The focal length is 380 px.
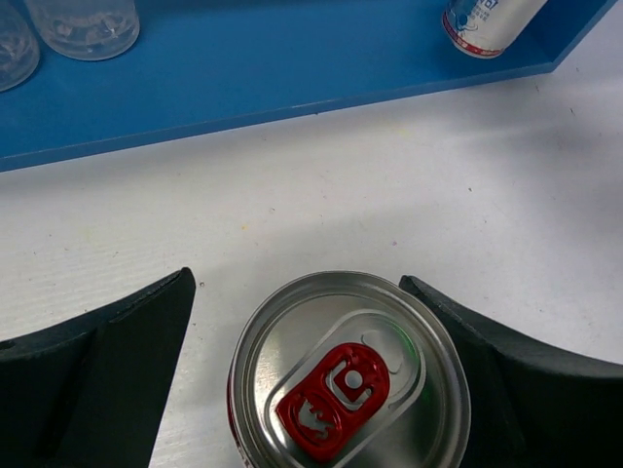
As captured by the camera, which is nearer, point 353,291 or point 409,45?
point 353,291

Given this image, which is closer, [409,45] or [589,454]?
[589,454]

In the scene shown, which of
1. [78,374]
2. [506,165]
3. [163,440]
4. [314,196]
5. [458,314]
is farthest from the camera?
[506,165]

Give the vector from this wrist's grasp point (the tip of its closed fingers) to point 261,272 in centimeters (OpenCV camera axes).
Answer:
(-2.3, 0.4, 7.9)

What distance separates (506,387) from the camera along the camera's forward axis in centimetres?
6.8

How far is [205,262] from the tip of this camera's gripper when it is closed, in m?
0.09

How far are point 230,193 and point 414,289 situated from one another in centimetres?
15.3

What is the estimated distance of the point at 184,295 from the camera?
0.463 feet

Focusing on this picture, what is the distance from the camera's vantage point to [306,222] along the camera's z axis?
0.25m

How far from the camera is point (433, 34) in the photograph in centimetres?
33.2

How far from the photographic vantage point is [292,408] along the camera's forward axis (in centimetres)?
9.3

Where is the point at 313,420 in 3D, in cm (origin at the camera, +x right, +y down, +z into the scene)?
(0.1, 4.6, 9.4)

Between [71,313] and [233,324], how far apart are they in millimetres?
85

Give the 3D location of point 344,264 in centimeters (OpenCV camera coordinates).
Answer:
(2.1, 1.8, 23.9)

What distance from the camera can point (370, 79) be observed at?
0.973 feet

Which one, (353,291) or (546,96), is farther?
(546,96)

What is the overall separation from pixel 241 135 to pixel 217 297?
11.6cm

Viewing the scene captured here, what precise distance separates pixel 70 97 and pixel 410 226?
9.39 inches

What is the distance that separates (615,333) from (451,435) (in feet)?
0.76

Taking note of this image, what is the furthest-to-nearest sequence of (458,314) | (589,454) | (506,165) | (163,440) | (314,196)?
1. (506,165)
2. (314,196)
3. (163,440)
4. (458,314)
5. (589,454)

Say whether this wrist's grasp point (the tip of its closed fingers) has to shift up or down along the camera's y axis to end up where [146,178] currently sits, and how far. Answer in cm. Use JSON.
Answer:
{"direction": "up", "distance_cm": 5.4}

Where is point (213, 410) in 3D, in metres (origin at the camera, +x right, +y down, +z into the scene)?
(-0.049, 0.089, 0.194)

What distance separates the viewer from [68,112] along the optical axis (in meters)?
0.24

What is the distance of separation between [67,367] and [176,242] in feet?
0.52

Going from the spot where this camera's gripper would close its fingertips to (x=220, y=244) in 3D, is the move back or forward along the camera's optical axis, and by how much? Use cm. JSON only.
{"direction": "forward", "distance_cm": 8.2}

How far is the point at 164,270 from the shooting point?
0.22m

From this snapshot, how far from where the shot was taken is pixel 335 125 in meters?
0.28
